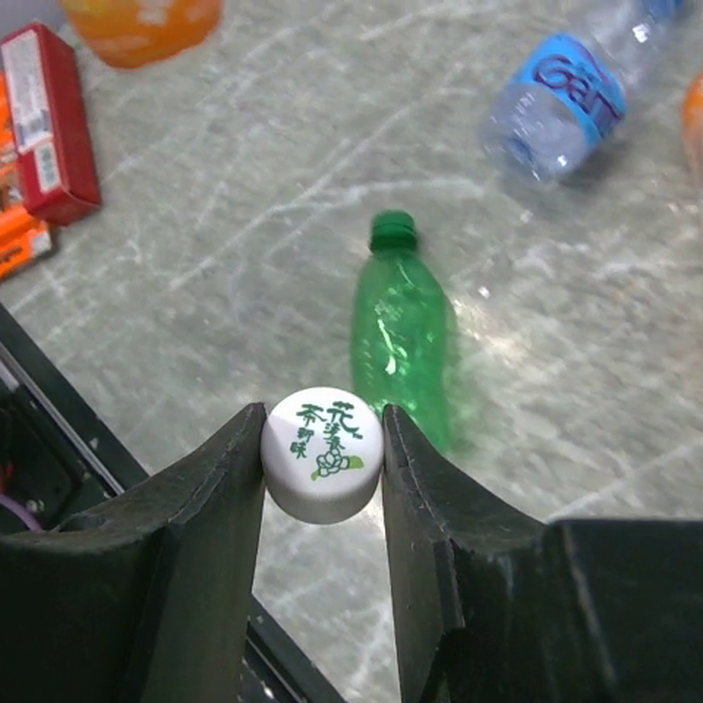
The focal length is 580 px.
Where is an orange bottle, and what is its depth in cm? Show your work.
Position in the image: (132, 32)
Edge pixels: (81, 34), (208, 34)
Span in the image = 208 - 81 = 127 px
Actual span: about 5.2 cm
Depth = focal length * actual span / span in the image = 580 * 5.2 / 127 = 23.7 cm
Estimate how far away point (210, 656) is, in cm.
9.0
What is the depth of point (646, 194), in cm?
35.1
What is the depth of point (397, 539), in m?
0.101
